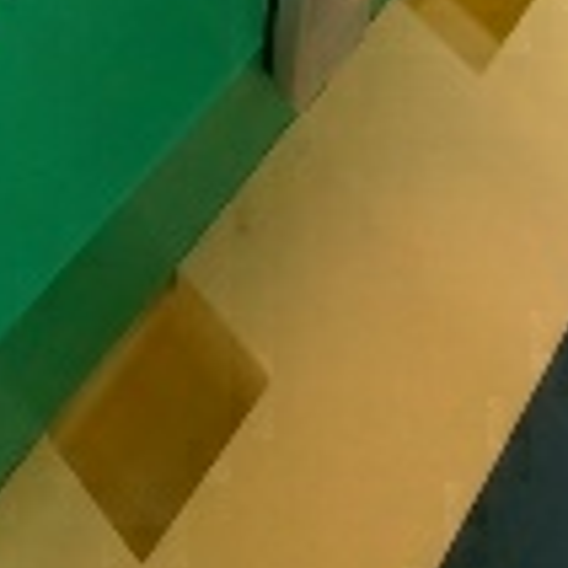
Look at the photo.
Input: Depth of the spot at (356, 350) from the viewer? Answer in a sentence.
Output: The camera sees the spot at (356, 350) at a depth of 6.1 in.
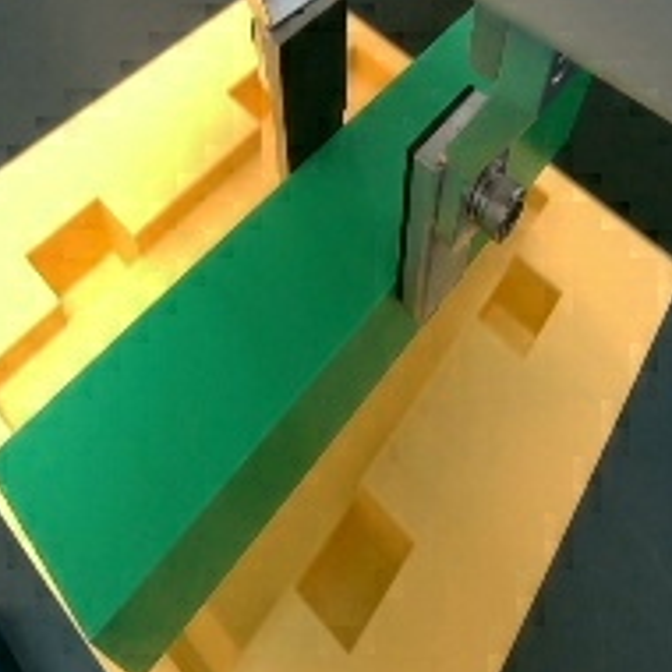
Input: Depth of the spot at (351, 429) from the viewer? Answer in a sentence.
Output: The camera sees the spot at (351, 429) at a depth of 7.7 in.
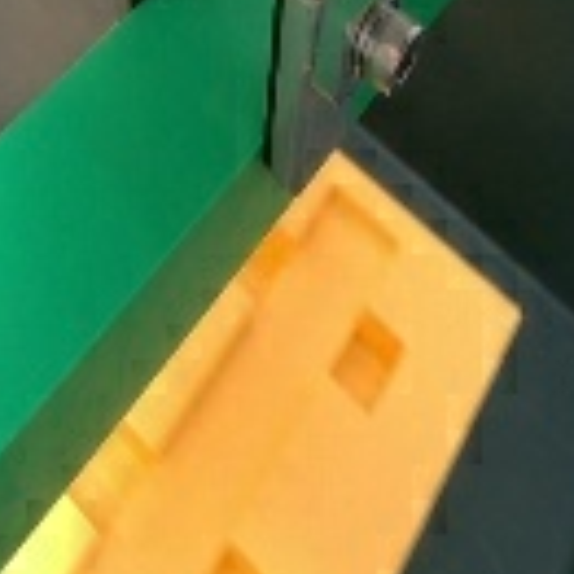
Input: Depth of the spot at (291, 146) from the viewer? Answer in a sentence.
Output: The camera sees the spot at (291, 146) at a depth of 4.8 in.
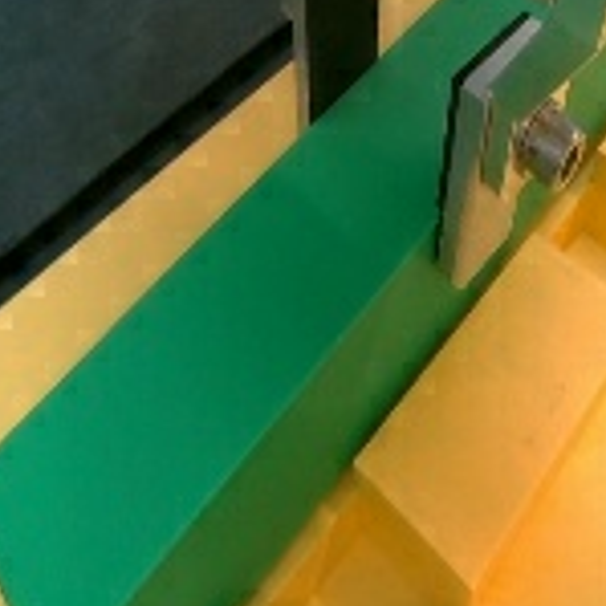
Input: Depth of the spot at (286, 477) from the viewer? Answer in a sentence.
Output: The camera sees the spot at (286, 477) at a depth of 4.8 in.
